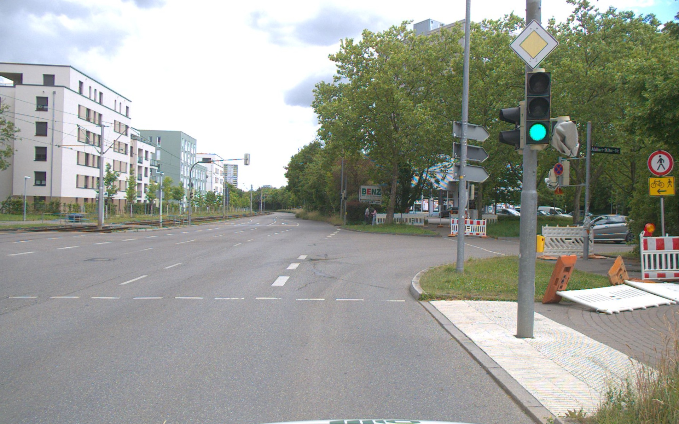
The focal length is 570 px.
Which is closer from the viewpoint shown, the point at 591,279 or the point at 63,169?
the point at 591,279

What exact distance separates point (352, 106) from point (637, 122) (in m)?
28.4

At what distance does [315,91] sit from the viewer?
42.8 metres

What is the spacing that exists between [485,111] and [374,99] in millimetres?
9910

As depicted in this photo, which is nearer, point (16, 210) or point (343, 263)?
point (343, 263)

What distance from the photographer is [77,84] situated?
239 ft

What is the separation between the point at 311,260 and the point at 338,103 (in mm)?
30358

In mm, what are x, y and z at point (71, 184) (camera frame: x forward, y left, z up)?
(71884, 34389, 2876)

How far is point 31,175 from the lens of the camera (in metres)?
68.9

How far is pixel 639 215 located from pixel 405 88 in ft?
90.5

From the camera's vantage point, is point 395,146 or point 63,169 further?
point 63,169

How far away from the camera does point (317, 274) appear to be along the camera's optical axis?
13.4m

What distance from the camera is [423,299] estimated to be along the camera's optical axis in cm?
991

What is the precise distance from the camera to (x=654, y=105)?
14901mm

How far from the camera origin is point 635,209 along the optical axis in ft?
61.5

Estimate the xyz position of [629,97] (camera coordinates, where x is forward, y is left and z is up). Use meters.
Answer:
(19.50, -9.72, 3.62)

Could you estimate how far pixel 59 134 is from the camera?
69066 mm

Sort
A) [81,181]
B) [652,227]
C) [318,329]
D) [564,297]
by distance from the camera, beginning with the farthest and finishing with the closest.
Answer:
[81,181], [652,227], [564,297], [318,329]

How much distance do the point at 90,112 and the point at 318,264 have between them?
235 ft

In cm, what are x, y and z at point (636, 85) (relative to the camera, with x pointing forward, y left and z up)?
(1793, -916, 368)

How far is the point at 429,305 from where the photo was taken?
928 cm

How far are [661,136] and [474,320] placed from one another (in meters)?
10.4

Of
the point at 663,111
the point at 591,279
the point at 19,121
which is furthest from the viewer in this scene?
the point at 19,121
